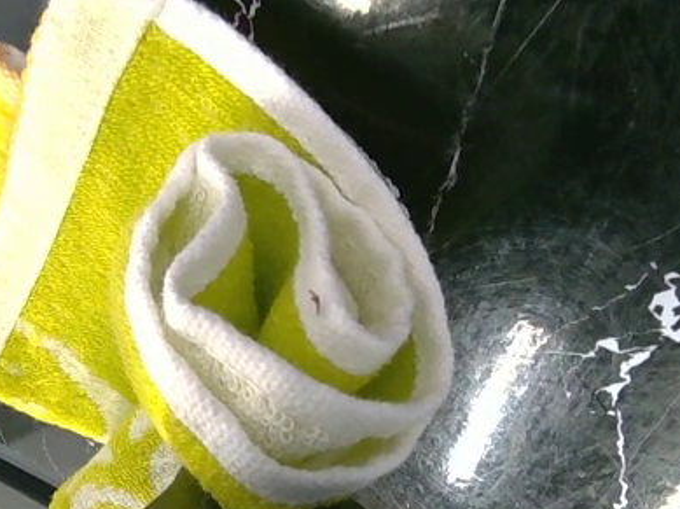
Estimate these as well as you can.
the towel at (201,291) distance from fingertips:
65 mm
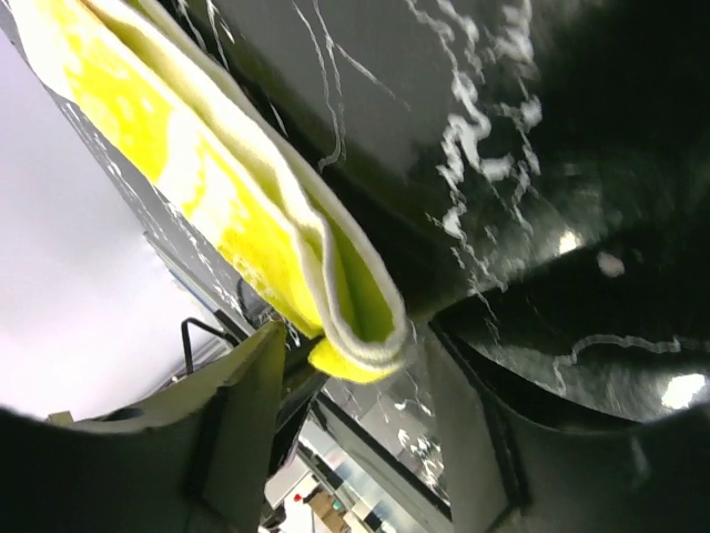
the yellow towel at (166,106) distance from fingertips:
104 mm
